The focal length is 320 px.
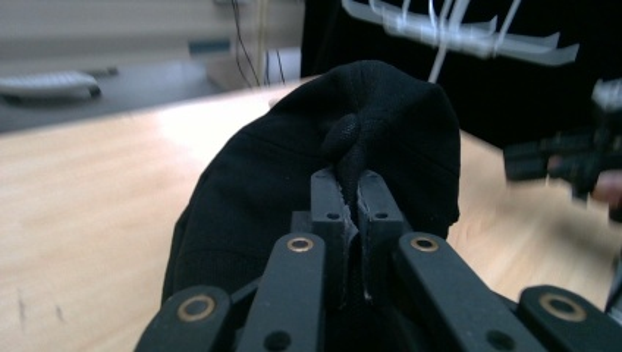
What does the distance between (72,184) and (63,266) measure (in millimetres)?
118

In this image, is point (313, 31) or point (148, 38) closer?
point (148, 38)

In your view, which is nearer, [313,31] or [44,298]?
[44,298]

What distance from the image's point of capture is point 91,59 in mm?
1222

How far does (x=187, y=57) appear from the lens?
145.6 cm

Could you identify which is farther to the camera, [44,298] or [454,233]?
[454,233]

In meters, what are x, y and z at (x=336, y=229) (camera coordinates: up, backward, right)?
(-0.014, -0.081, 0.006)

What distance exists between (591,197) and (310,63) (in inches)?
55.39

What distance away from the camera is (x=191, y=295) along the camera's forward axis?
0.190ft

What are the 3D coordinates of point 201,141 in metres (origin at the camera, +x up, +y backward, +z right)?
(0.050, -0.459, -0.158)

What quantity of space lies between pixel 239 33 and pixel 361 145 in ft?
5.326

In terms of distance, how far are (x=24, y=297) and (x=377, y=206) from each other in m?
0.305

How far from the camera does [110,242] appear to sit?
0.299 metres

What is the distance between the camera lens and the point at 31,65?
1.116 meters

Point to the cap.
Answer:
(294, 167)

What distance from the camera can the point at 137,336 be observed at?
0.778 feet

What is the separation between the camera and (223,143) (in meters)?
0.461

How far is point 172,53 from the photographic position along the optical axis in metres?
1.402
